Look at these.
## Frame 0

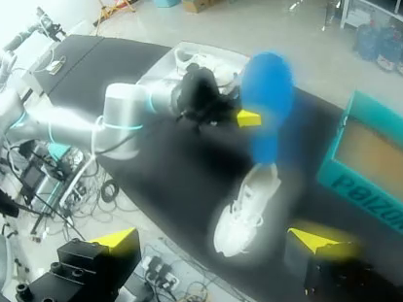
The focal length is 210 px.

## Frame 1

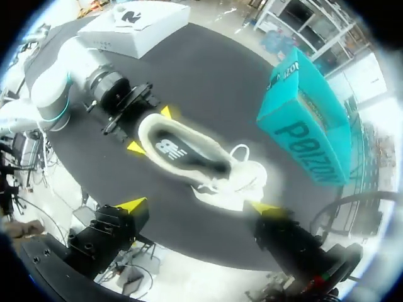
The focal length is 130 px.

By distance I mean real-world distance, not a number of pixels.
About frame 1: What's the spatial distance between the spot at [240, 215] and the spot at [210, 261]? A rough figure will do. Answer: 6 in.
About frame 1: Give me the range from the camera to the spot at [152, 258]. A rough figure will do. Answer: 28 in.
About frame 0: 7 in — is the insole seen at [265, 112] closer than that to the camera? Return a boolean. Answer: False
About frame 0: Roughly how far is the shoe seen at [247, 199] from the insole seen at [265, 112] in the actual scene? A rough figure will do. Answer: 9 in.
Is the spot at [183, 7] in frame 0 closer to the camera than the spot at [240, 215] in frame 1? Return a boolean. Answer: False
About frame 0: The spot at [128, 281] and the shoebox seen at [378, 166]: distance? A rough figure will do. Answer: 54 in.
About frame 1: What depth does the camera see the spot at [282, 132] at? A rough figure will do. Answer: 11 in.
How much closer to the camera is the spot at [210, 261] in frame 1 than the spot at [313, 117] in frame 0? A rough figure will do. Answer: 15 in.
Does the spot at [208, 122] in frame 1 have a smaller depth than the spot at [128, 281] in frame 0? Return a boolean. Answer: True
